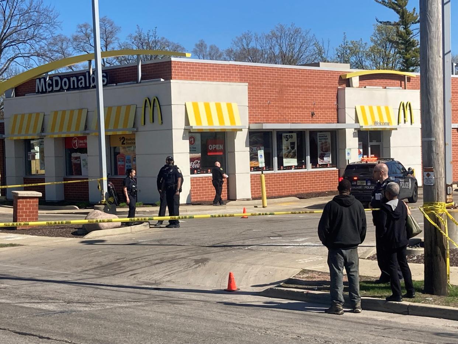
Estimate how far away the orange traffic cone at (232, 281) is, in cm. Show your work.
Edges: (231, 271), (231, 291)
Physical size: about 31.8 cm
Size in the image = 291 - 271 = 20 px
Focal length: about 630 px
Depth = focal length * physical size / size in the image = 630 * 31.8 / 20 = 1001.7 cm
